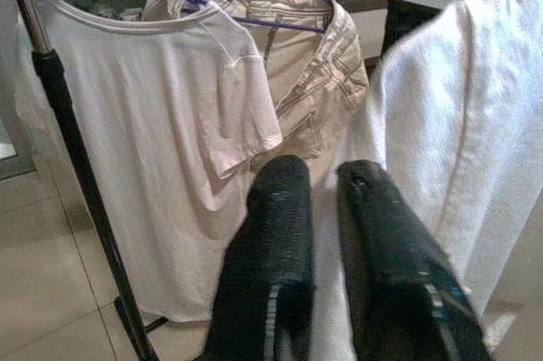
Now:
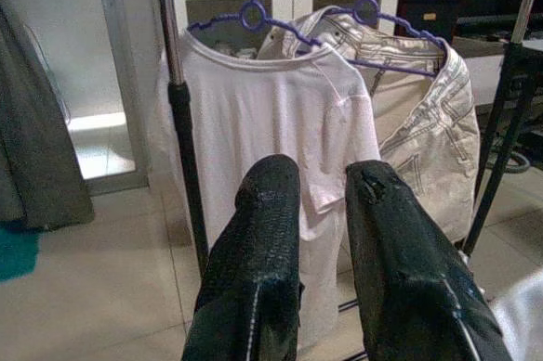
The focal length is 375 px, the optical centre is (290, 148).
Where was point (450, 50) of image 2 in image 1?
[336, 5]
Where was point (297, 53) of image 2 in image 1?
[183, 12]
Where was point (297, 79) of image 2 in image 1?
[184, 41]
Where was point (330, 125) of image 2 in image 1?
[224, 88]
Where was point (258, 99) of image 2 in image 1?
[145, 65]
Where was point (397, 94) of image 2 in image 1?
[291, 51]
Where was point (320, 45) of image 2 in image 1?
[205, 3]
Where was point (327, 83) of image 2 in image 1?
[217, 44]
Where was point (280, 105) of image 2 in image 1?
[169, 70]
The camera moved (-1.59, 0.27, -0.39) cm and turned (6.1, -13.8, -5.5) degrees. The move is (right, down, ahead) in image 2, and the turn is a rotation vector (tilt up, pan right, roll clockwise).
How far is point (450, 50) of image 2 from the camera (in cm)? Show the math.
In image 1: (336, 5)
Lens distortion: small
Without the rotation = (336, 5) rotated by (-6.1, 13.8, 5.5) degrees = (441, 51)
Disparity in x = 441 − 450 = -9 px, too small to triangulate
Depth ≈ 57.5 cm
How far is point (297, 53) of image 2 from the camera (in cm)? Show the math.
In image 1: (183, 12)
Lens distortion: small
Without the rotation = (183, 12) rotated by (-6.1, 13.8, 5.5) degrees = (289, 55)
Disparity in x = 289 − 297 = -8 px, too small to triangulate
Depth ≈ 63.1 cm
